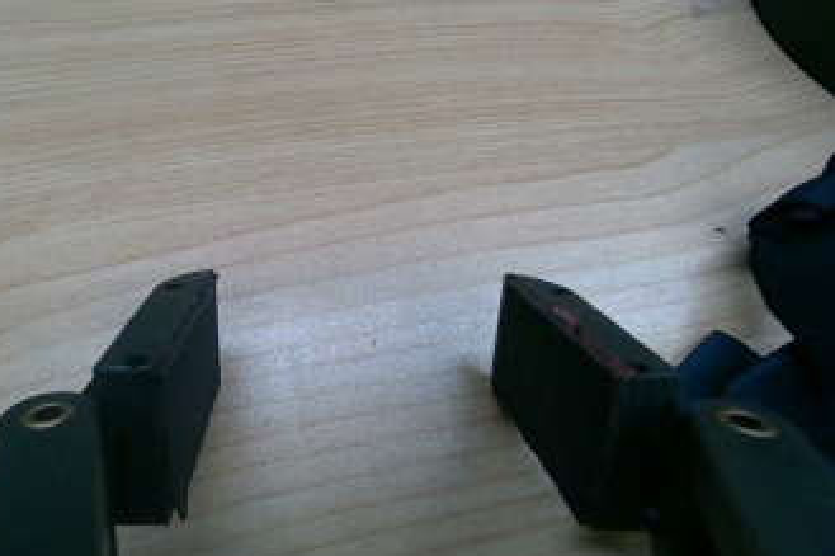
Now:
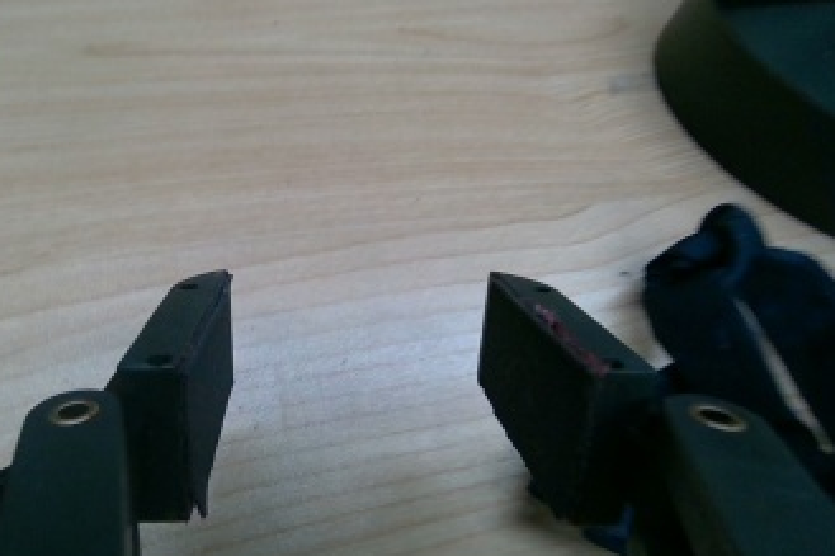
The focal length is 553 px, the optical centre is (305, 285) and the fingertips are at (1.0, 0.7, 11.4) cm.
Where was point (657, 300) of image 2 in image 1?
[768, 261]
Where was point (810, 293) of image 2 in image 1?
out of view
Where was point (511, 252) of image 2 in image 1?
[576, 208]
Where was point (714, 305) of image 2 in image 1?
out of view
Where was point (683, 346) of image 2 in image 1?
[806, 320]
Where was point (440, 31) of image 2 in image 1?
out of view
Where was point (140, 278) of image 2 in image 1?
[134, 247]
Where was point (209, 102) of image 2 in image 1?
[215, 46]
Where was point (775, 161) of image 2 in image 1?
out of view
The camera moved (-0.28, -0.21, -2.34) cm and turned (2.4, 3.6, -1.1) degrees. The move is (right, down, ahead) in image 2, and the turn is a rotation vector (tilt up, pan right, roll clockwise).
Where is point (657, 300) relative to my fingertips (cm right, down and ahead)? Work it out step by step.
Match in image 1: (768, 261)
Lens distortion: small
With the camera's turn undone = (768, 261) rotated by (-2.4, -3.6, 1.1) degrees = (712, 293)
Parallax in x = 712 - 657 = 55 px
Pixels from centre = 712 - 305 = 407 px
Depth = (focal length × move right - pixels from centre × move ahead) / parallax = (553 × (-0.28) - 407 × (-2.34)) / 55 = (-154.84 - (-952.38)) / 55 = 797.54 / 55 = 14.5 cm
Right of the camera = (x - centre x) × depth / focal length = (657 - 305) × 14.5 / 553 = 9.2 cm
Down from the camera = (y - centre y) × depth / focal length = (300 - 285) × 14.5 / 553 = 0.4 cm
Offset = (right, down, depth) - fingertips = (9.2, 0.4, 14.5) - (1.0, 0.7, 11.4) = (8.2, -0.3, 3.1) cm
Between the fingers? no
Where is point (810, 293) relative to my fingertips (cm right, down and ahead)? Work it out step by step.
Match in image 1: out of view, so can't triangulate
Estimated depth ≈ 13.0 cm
Right of the camera = (x - centre x) × depth / focal length = (810 - 305) × 13.0 / 553 = 11.9 cm
Down from the camera = (y - centre y) × depth / focal length = (293 - 285) × 13.0 / 553 = 0.2 cm
Offset = (right, down, depth) - fingertips = (11.9, 0.2, 13.0) - (1.0, 0.7, 11.4) = (10.9, -0.5, 1.6) cm
Between the fingers? no
